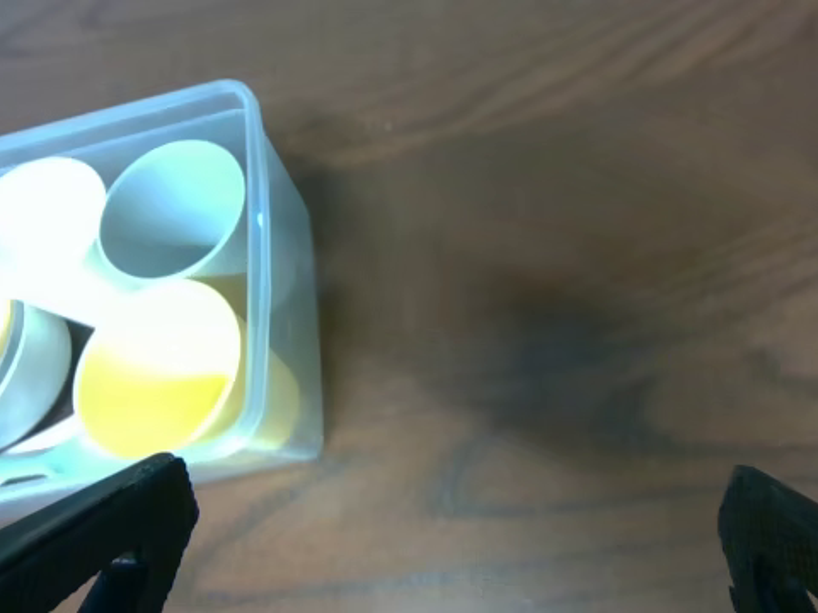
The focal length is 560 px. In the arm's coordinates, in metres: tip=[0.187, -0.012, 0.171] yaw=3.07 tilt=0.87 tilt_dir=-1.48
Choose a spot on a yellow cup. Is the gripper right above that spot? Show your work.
Yellow cup: pixel (159, 375)
Where the gripper would land: (521, 538)
Offset right in the picture ≈ -0.164 m
Offset up in the picture ≈ 0.068 m
Picture right, in the arm's axes = (cos(yaw), sin(yaw)) = (cos(3.07), sin(3.07)) = (-0.997, 0.072)
Picture up, in the arm's axes = (-sin(yaw), cos(yaw)) = (-0.072, -0.997)
Move = offset right × picture right + offset up × picture up = -0.164 × (-0.997, 0.072) + 0.068 × (-0.072, -0.997) = (0.159, -0.080) m
New position = tip + move = (0.187, -0.012) + (0.159, -0.080) = (0.346, -0.092) m
Length of the move = √(0.159² + (-0.080)²) = 0.178 m
Lined up (within 0.02 m)? 0.178 ≥ 0.02, so no
